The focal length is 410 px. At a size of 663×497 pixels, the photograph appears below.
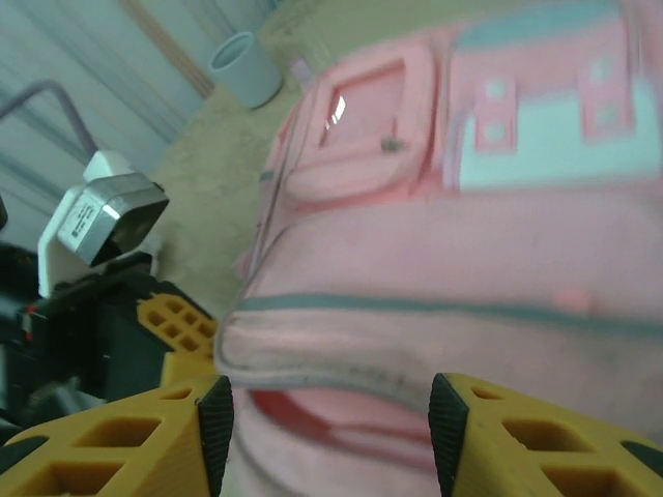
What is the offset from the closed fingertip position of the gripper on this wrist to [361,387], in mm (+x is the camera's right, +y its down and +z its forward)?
(12, 28, 91)

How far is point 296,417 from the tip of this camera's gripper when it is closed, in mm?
125

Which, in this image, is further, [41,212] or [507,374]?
[41,212]

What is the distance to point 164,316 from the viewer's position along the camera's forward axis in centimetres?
22.6

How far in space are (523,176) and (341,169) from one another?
0.124 meters

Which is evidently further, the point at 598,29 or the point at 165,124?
the point at 165,124

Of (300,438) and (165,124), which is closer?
(300,438)

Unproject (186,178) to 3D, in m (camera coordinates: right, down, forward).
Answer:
(-0.209, -0.098, 0.575)

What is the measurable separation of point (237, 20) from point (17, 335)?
2.217 feet

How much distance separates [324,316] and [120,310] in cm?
10.8

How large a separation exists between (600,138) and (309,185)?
18.2 cm

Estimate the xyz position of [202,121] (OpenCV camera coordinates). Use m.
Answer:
(-0.209, -0.200, 0.643)

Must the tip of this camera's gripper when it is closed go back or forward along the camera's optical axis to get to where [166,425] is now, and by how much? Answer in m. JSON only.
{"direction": "back", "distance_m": 0.025}

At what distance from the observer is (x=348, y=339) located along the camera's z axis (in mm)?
201

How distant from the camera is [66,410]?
20.3 centimetres

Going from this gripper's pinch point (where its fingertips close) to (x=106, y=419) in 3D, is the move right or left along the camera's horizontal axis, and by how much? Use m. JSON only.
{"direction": "left", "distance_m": 0.041}

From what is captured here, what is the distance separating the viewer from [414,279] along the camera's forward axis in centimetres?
21.4

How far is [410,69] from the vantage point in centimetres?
32.0

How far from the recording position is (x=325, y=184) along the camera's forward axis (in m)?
0.292

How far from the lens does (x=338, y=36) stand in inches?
21.88

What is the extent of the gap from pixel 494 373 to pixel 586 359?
0.035 m

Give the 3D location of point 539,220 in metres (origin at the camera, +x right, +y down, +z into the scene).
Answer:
(0.103, -0.014, 0.202)

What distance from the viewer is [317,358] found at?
0.201m

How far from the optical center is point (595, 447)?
0.061m

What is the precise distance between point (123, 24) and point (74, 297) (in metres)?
0.576

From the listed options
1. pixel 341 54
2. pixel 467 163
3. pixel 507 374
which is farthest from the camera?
pixel 341 54

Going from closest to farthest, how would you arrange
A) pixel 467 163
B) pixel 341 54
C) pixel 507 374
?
pixel 507 374 → pixel 467 163 → pixel 341 54
